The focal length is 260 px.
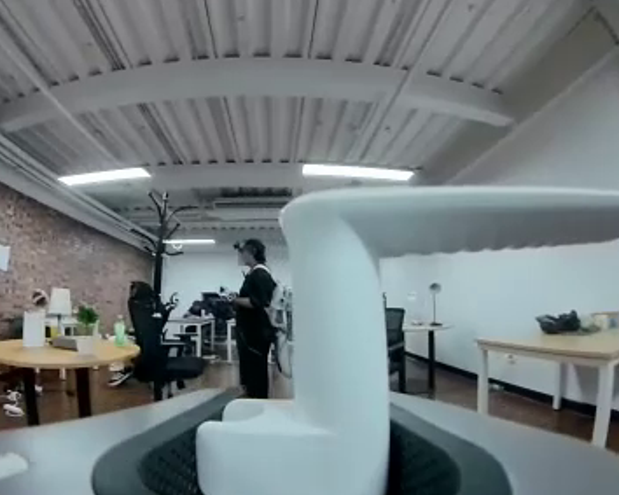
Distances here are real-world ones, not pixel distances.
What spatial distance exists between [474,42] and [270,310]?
9.211 feet

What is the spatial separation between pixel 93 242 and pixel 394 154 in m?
5.265

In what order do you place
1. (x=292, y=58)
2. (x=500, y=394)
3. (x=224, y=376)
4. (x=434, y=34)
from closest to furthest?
(x=434, y=34) → (x=292, y=58) → (x=500, y=394) → (x=224, y=376)

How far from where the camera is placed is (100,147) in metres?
2.331

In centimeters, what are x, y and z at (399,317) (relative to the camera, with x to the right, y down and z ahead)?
(91.0, 70.0, 254.0)

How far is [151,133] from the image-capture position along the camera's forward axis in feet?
9.058

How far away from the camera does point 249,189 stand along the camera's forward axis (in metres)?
4.501

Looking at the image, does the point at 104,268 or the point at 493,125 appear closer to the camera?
the point at 493,125

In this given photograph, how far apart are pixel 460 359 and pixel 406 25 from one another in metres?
3.658

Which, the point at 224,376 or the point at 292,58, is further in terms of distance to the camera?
the point at 224,376

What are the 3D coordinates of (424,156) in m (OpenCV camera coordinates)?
(1.628, -1.301, 3.524)

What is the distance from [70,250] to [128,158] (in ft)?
6.269

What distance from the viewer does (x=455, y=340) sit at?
10.394ft

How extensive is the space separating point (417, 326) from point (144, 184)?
416.2 cm

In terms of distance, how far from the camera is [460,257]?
3160 mm

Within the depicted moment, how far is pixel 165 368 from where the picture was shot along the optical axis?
1.771 metres

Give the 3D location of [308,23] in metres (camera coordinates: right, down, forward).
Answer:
(0.004, -1.671, 1.652)

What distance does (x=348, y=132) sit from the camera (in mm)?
3024

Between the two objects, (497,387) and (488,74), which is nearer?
(488,74)

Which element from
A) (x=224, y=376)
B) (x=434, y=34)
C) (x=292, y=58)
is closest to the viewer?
(x=434, y=34)

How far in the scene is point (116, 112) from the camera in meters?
2.315

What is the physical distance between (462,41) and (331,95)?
3.955ft

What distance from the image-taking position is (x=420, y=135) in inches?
120.21
